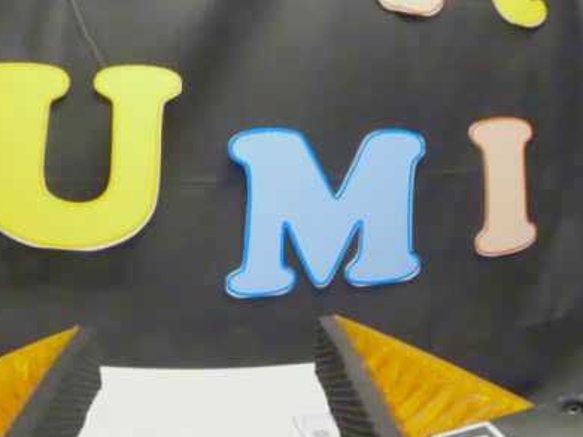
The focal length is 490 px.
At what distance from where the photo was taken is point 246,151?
30.36 inches

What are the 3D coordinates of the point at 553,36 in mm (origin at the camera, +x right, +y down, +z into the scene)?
(681, -455, 983)

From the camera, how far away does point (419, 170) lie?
87.8 cm

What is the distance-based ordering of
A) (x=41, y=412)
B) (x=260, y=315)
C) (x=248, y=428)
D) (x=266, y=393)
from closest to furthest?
(x=41, y=412) → (x=248, y=428) → (x=266, y=393) → (x=260, y=315)

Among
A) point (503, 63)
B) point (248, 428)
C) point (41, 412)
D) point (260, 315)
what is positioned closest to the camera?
point (41, 412)

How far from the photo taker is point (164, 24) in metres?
0.72

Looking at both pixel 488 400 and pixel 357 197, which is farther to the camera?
pixel 357 197

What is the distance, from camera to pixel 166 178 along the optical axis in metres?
0.74

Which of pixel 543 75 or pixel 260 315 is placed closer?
pixel 260 315

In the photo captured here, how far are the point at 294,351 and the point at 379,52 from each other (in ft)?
2.10

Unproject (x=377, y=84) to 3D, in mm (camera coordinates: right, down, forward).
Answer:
(167, -274, 846)

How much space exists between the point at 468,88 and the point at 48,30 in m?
0.82

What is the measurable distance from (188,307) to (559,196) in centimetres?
82.6

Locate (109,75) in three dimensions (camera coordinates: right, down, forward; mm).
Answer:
(-289, -254, 687)

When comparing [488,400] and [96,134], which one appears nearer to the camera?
[488,400]

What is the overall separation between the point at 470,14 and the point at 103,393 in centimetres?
106.0

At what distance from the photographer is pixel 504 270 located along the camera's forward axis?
0.94 metres

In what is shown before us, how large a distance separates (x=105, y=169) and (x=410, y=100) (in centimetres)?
57.4

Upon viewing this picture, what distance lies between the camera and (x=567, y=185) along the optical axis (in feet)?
3.19

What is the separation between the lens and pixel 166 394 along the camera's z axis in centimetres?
59.5

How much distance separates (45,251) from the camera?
674 millimetres

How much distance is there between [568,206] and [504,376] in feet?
1.45

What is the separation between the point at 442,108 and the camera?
34.99 inches
